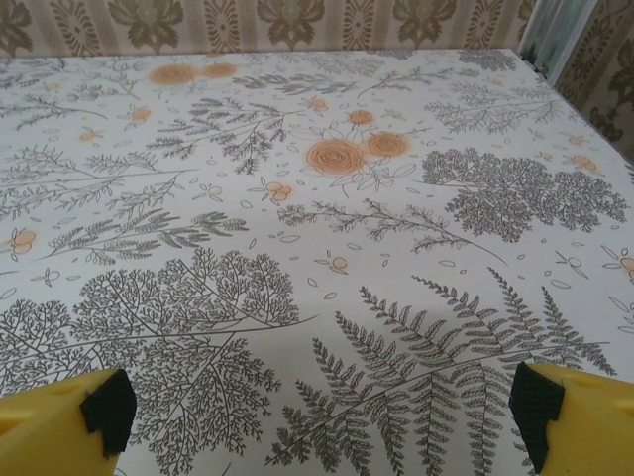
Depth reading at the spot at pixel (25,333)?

Estimated at 176 mm.

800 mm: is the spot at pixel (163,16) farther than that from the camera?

no

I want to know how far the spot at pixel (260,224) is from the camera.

About 226 mm from the camera.

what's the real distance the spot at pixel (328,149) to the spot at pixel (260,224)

Roughly 86 mm.

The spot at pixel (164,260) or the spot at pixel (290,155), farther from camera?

The spot at pixel (290,155) is further.

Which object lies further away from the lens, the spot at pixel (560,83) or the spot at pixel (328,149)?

My answer is the spot at pixel (560,83).

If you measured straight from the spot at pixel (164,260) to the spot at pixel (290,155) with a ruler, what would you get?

Around 114 mm.

